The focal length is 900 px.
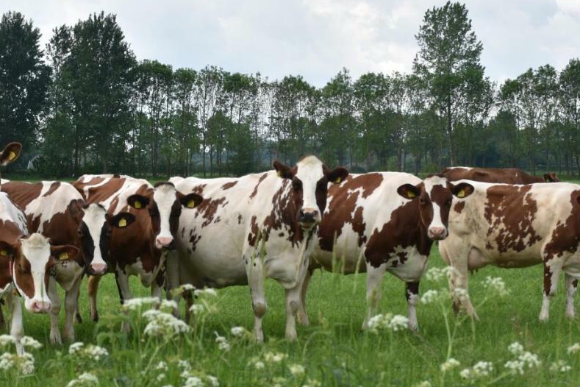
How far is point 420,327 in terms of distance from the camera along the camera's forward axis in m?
11.4

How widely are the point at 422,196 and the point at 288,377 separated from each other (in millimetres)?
6969

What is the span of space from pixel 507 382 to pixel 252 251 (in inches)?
218

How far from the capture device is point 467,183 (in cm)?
1293

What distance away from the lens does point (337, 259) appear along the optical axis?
1150cm

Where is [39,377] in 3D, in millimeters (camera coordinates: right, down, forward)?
(-1972, 1445, 6904)

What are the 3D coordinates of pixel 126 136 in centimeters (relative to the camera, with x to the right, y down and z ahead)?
(-1447, -504, 7861)

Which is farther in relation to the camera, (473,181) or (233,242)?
(473,181)

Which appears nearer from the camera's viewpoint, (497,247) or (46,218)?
(46,218)

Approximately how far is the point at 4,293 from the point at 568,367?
18.5 feet

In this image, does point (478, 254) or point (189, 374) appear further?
point (478, 254)

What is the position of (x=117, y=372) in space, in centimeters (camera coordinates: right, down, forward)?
(-95, 99, 489)

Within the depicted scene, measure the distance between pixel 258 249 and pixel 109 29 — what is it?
72754 mm

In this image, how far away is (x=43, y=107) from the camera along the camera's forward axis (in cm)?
7877

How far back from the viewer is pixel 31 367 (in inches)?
203

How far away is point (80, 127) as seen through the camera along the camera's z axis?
76.1 m

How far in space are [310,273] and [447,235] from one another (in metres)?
2.44

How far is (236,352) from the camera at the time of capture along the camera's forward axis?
17.7 ft

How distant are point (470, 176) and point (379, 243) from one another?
7.41 m

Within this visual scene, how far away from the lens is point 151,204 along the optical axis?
419 inches

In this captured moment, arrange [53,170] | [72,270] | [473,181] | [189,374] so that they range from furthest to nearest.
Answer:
[53,170] > [473,181] > [72,270] > [189,374]

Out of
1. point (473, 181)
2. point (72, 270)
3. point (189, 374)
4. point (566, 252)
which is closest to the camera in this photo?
point (189, 374)

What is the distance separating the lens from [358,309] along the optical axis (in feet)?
42.8
